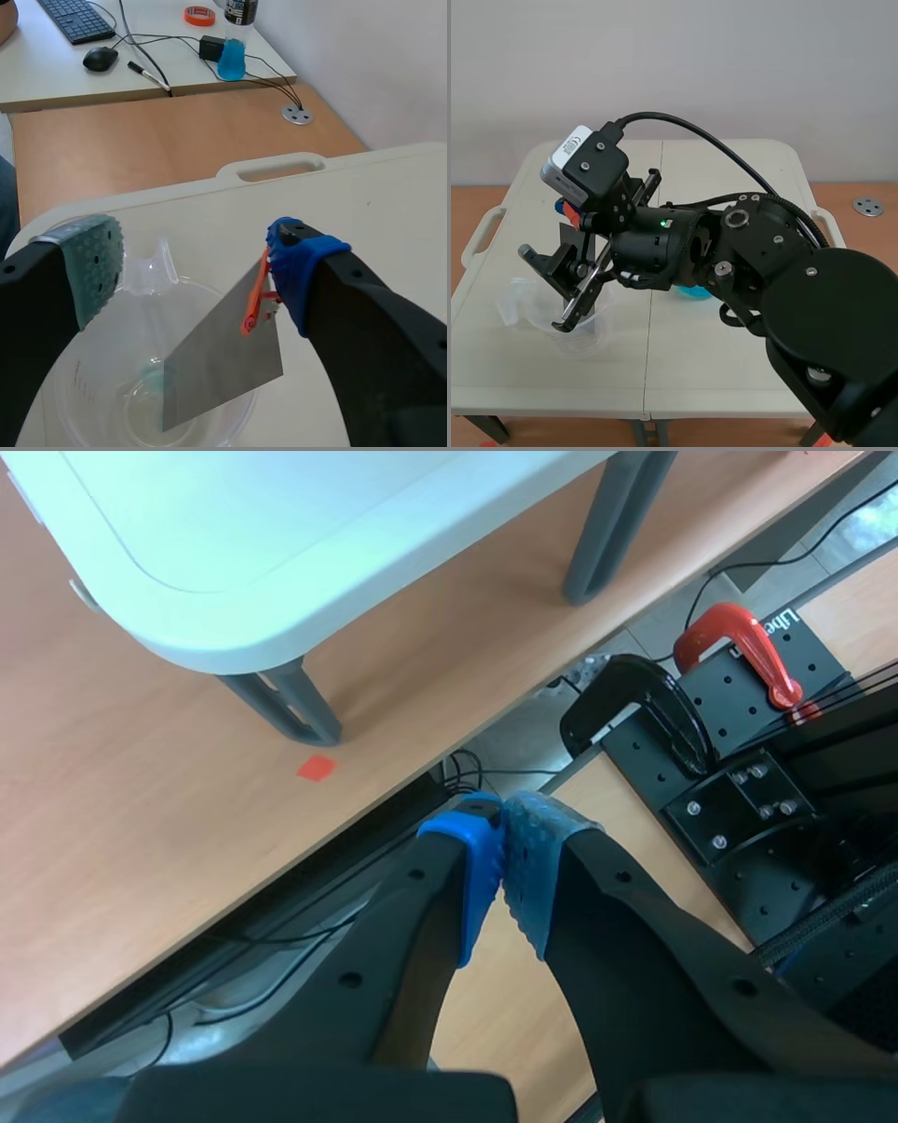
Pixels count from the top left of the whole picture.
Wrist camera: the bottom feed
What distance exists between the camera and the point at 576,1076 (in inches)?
15.86

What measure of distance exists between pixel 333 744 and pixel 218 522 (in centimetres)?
21.7

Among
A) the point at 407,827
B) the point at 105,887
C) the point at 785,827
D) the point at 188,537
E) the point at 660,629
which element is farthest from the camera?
the point at 660,629

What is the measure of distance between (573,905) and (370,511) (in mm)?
190

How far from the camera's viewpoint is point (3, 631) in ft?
1.475

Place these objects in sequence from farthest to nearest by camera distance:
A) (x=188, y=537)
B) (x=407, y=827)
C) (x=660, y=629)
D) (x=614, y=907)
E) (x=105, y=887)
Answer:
(x=660, y=629)
(x=407, y=827)
(x=105, y=887)
(x=188, y=537)
(x=614, y=907)

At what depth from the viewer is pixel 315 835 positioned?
1.414 feet

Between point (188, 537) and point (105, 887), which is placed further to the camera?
point (105, 887)

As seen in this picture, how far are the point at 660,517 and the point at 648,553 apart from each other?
0.034 meters

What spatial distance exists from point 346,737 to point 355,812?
61mm

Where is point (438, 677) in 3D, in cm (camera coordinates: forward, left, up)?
(44.5, 1.2, 9.7)

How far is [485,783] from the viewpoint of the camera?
3.337 ft

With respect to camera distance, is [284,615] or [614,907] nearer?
[614,907]

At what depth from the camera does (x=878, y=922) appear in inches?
15.53

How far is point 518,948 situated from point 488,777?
0.626m

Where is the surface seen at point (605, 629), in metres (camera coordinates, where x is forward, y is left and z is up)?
(0.452, -0.125, 0.139)

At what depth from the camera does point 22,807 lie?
430 mm

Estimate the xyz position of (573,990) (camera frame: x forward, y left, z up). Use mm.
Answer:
(103, -22, -36)

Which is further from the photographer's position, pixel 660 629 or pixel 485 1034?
pixel 660 629

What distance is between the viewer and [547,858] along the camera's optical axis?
110mm

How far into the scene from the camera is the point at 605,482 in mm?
305

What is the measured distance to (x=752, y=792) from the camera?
391 mm

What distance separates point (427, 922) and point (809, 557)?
151.6cm
